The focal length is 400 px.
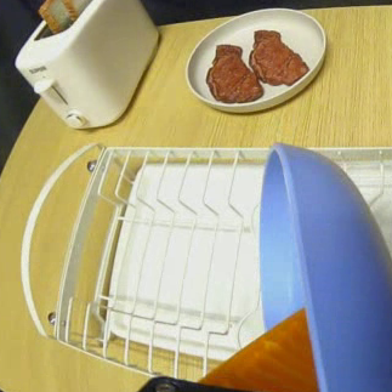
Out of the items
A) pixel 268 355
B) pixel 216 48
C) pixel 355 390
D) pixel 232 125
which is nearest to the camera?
pixel 355 390

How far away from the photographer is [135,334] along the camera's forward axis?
402mm

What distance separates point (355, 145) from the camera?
1.286 feet

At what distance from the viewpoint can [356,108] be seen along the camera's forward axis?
1.362ft

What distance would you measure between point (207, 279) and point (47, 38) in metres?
0.395

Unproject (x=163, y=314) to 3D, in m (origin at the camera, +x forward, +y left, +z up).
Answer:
(0.397, 0.044, -0.137)

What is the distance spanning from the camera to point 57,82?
48.8cm

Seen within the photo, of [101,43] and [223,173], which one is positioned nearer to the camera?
[223,173]

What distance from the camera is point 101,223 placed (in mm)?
478

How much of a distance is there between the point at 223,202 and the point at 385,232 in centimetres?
16.8

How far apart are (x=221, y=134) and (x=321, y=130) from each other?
0.121 m

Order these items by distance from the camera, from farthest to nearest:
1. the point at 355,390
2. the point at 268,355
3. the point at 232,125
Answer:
the point at 232,125
the point at 268,355
the point at 355,390

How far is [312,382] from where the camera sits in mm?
89

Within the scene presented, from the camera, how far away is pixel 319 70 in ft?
1.534

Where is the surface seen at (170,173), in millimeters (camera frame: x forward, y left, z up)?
(463, 30, 29)

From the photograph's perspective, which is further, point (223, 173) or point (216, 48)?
point (216, 48)

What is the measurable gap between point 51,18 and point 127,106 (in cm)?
19.0

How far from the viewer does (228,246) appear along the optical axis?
1.302 feet

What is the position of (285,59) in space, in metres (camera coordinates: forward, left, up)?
(0.475, -0.108, 0.199)

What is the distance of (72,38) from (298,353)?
477 mm

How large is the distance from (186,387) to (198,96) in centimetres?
45.0

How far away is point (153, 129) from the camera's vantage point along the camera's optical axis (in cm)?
53.3

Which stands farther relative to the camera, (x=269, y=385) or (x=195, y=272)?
(x=195, y=272)
